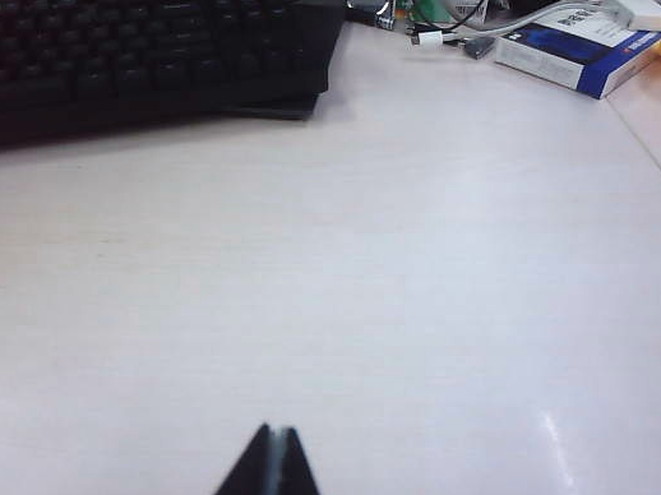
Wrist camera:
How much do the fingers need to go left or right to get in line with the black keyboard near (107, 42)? 14.5 cm to the left
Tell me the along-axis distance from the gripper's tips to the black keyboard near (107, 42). Roughly 32.6 cm
